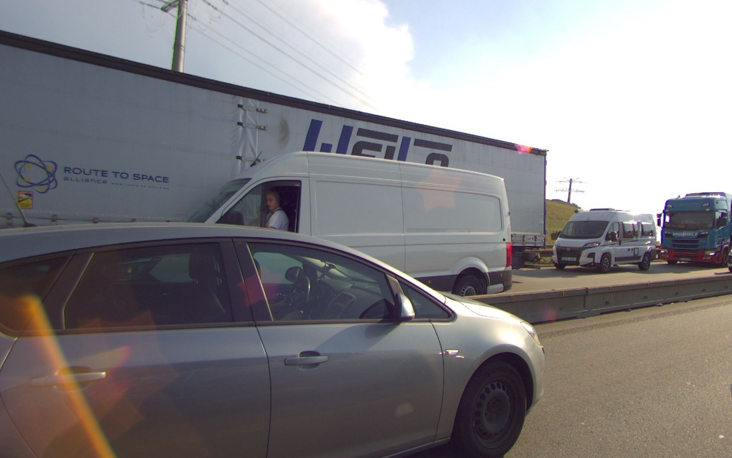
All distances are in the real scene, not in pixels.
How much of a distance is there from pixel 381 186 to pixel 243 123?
315 centimetres

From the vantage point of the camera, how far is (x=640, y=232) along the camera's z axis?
1713 centimetres

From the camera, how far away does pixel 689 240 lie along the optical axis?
2030 cm

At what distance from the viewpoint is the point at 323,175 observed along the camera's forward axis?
5.57m

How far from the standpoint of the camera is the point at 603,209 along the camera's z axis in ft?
53.4

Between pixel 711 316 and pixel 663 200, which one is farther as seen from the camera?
pixel 663 200

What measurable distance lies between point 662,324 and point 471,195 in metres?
3.69

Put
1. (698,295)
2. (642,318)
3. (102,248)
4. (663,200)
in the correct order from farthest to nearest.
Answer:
(663,200) > (698,295) > (642,318) > (102,248)

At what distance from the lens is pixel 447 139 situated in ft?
33.1

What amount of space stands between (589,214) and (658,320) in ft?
36.0

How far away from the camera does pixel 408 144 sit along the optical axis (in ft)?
31.2

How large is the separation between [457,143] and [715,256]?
18596mm

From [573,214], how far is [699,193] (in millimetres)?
9241

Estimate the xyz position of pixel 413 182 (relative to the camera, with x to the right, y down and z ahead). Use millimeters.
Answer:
(781, -727, 6409)

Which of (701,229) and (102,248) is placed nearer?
(102,248)

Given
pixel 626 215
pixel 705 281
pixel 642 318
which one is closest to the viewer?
pixel 642 318

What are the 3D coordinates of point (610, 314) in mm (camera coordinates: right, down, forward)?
(4405, 1477, 7031)

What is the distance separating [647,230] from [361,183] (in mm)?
17557

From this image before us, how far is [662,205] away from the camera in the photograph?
21506mm

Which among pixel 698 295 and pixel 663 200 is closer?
pixel 698 295

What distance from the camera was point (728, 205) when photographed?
2089cm

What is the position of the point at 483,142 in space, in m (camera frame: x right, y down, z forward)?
(3.22, -2.30, 10.77)

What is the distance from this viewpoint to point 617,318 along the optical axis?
6732 millimetres
